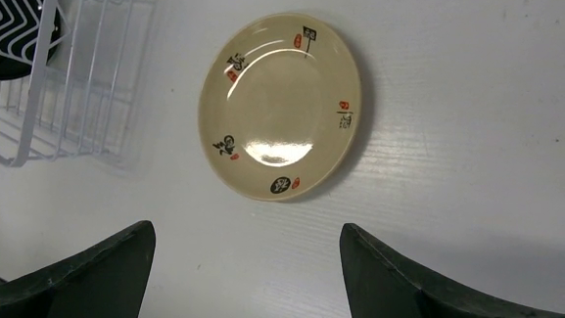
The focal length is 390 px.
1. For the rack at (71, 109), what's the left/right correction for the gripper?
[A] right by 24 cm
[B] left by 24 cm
[B] left by 24 cm
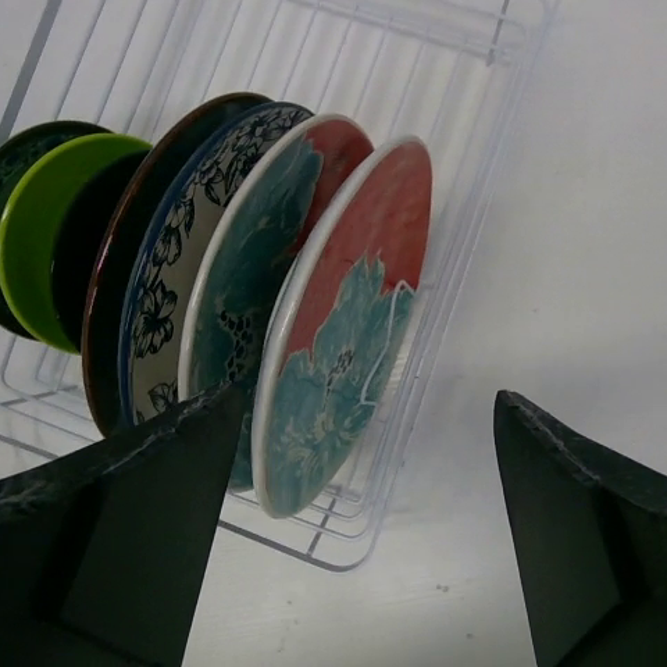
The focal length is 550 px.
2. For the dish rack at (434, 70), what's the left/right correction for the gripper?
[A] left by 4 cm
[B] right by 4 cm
[B] right by 4 cm
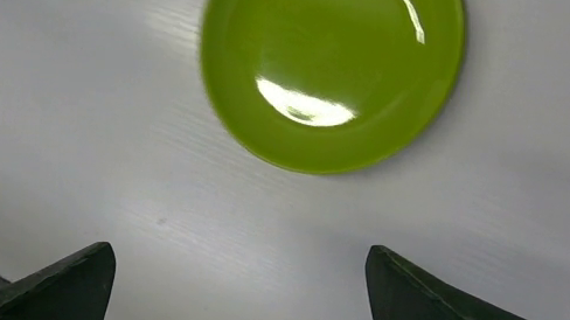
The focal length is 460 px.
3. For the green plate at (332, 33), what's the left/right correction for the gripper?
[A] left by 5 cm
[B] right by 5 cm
[B] right by 5 cm
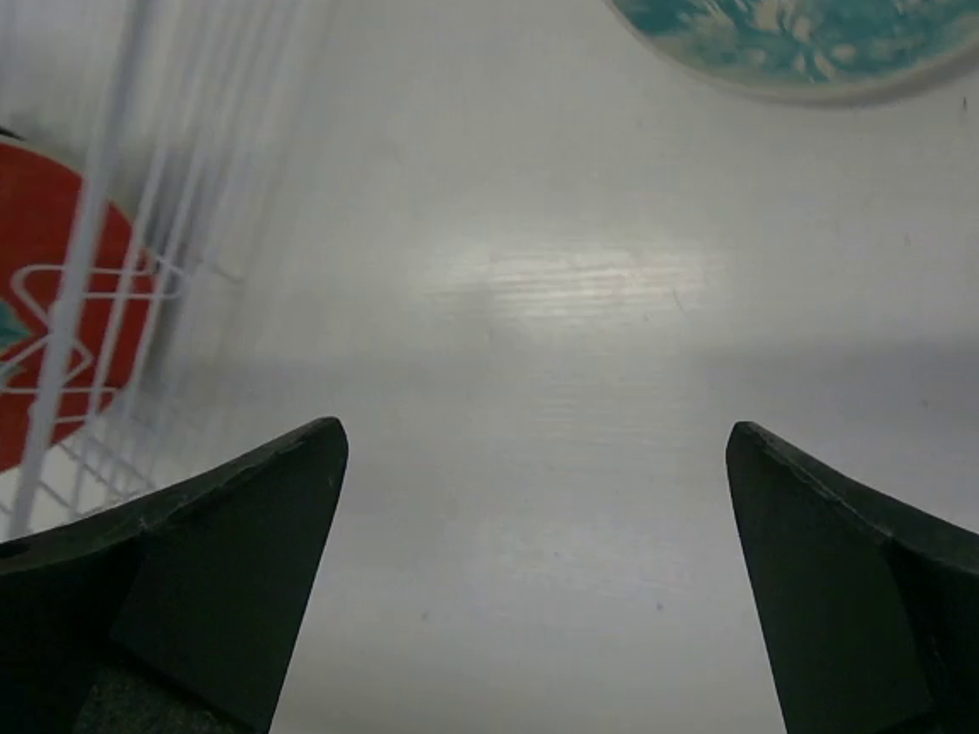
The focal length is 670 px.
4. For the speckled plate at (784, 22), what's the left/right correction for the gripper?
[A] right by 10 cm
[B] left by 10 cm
[A] right by 10 cm
